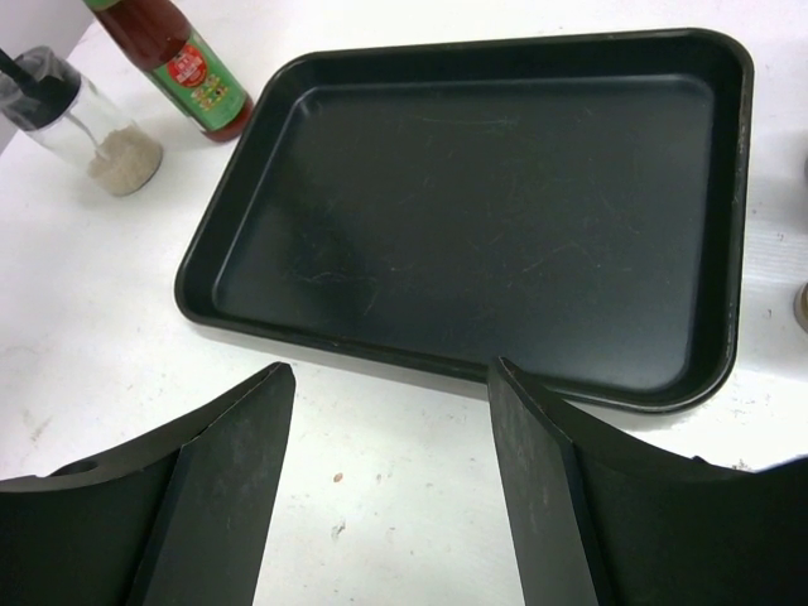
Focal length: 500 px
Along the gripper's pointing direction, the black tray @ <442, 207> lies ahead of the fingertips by 18.2 centimeters.
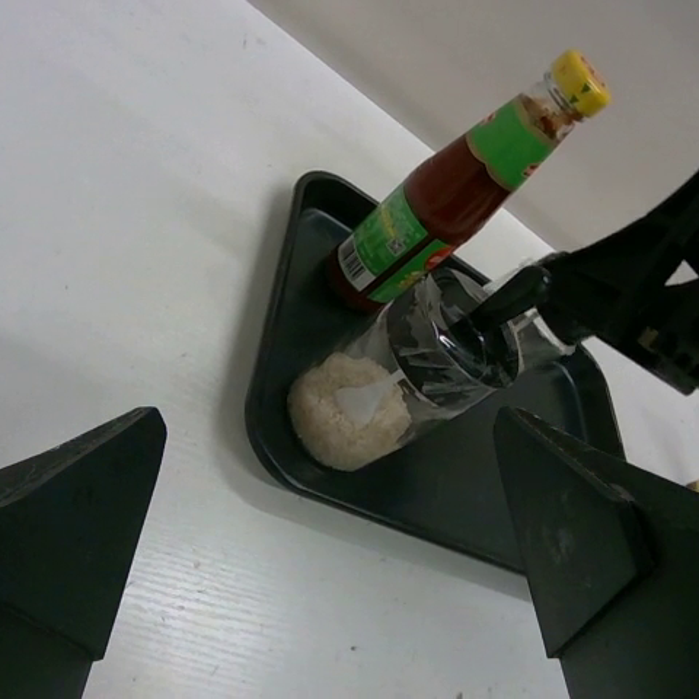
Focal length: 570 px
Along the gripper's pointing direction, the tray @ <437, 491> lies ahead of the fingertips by 7.8 centimeters.
